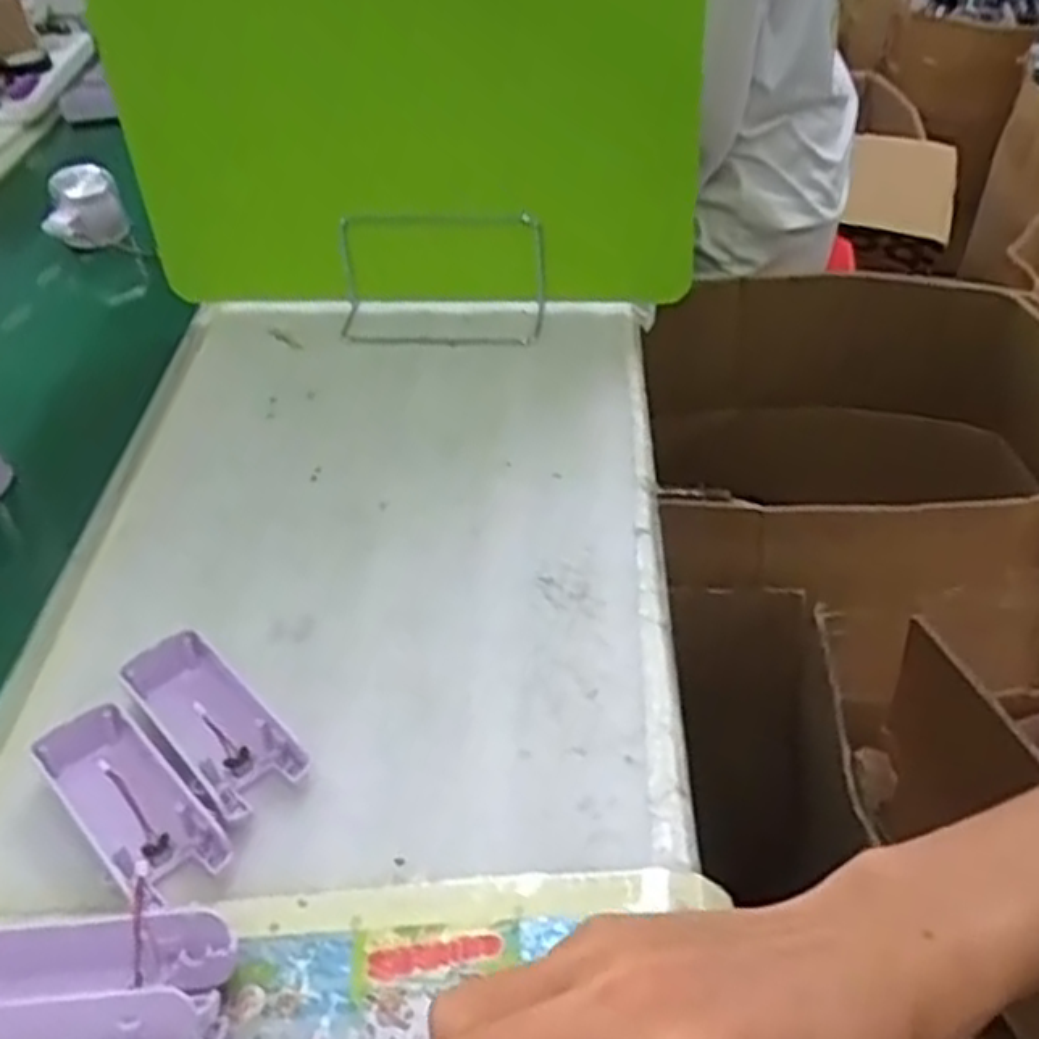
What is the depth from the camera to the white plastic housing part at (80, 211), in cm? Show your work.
Edges: (41, 224), (130, 224)
Physical size parallel to the image plane ≈ 8.2 cm
Apparent size = 130 - 41 = 89 px
Focal length ≈ 1060 px
Distance = focal length * physical size / apparent size = 1060 * 8.2 / 89 = 97.7 cm
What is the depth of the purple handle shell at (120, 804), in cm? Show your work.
Edges: (47, 732), (163, 904)
Physical size parallel to the image plane ≈ 9.1 cm
Apparent size = sqrt((163 - 47)^2 + (904 - 732)^2) = 207 px
Distance = focal length * physical size / apparent size = 1060 * 9.1 / 207 = 46.6 cm
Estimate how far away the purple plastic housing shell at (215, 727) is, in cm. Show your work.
Edges: (134, 657), (249, 814)
Physical size parallel to the image plane ≈ 9.2 cm
Apparent size = sqrt((249 - 134)^2 + (814 - 657)^2) = 195 px
Distance = focal length * physical size / apparent size = 1060 * 9.2 / 195 = 50.0 cm
